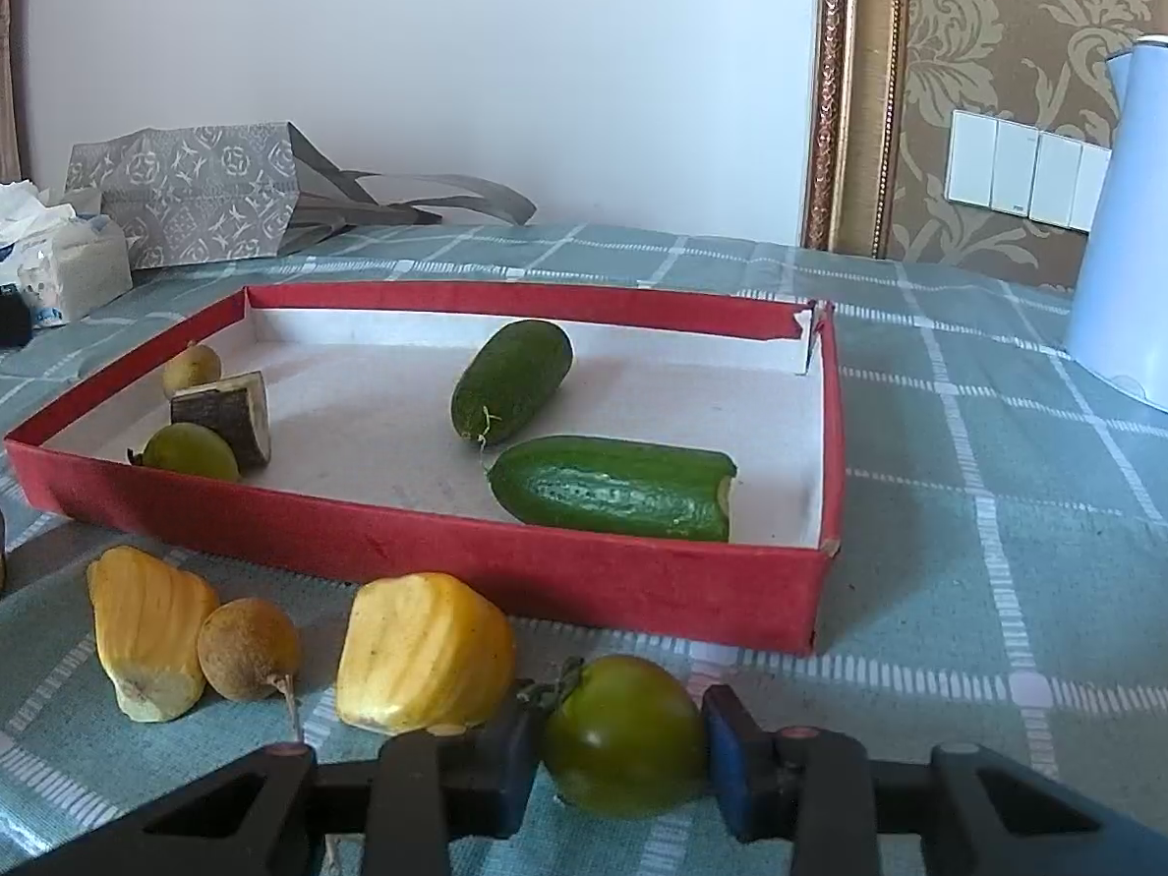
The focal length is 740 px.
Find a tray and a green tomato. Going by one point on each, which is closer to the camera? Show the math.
Tray: pixel (365, 446), depth ≈ 27.5 cm
Green tomato: pixel (627, 739), depth ≈ 12.1 cm
Depths: 12.1 < 27.5
Closer to the camera: green tomato
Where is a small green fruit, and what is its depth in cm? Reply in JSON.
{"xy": [185, 446], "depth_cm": 21.7}
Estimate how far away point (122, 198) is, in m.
0.51
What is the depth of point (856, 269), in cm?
53.4
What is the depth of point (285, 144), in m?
0.49
